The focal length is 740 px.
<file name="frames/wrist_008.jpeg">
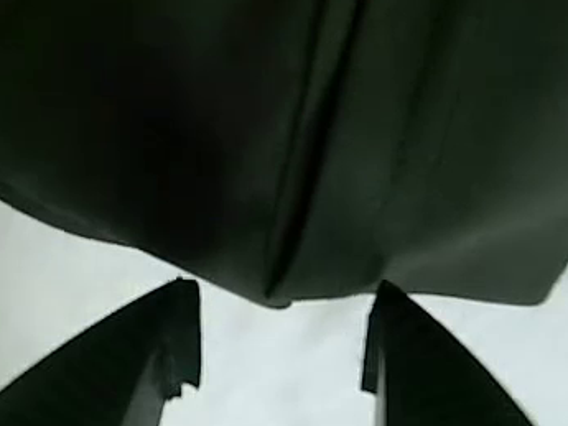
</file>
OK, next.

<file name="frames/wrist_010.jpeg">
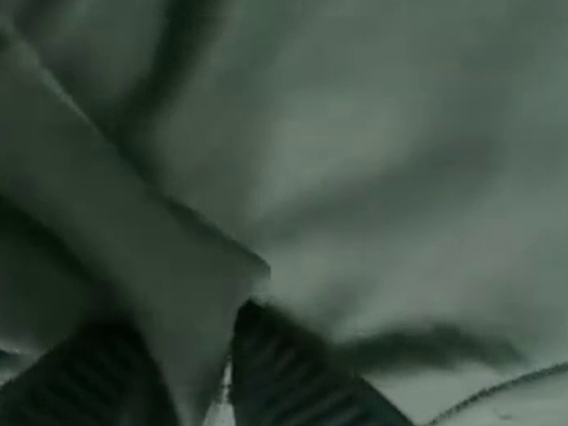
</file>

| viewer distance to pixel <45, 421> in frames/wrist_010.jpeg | 9.5 centimeters |
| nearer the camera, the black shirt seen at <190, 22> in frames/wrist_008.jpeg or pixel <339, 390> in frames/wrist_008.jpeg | the black shirt seen at <190, 22> in frames/wrist_008.jpeg |
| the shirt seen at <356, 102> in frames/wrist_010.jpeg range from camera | 13.9 centimeters |
